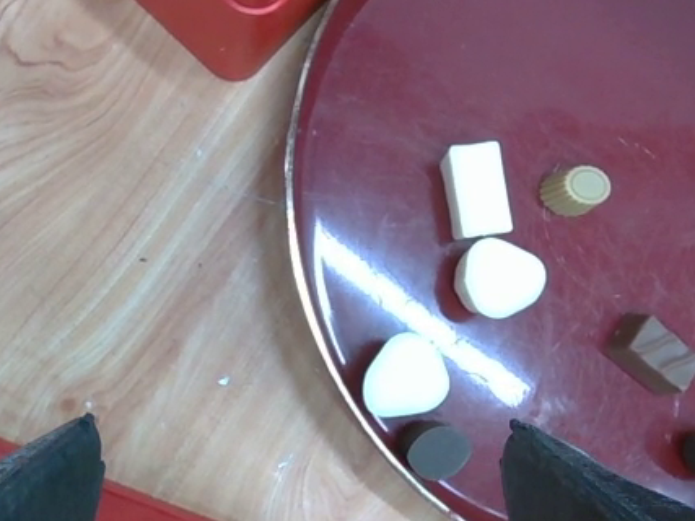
Would the white bar at pixel (476, 188) survive a crop that discards the right half of the image? no
From the camera, which is not to the left of the other, the brown square at pixel (653, 354) or the cream heart at pixel (498, 277)? the brown square
If the brown square at pixel (653, 354) were pushed sideways until it fit snugly against the white bar at pixel (476, 188), which way would it travel in the photo, right or left? left
With x growing to the right, is centre_x minus the cream heart at pixel (498, 277)'s x greater than zero? no
Which has less clearance from the photo's bottom edge, the cream heart at pixel (498, 277) or the white bar at pixel (476, 188)? the cream heart
If the robot shifts sideways to the camera's left, does it go away from or toward the plate at pixel (646, 85)? away from
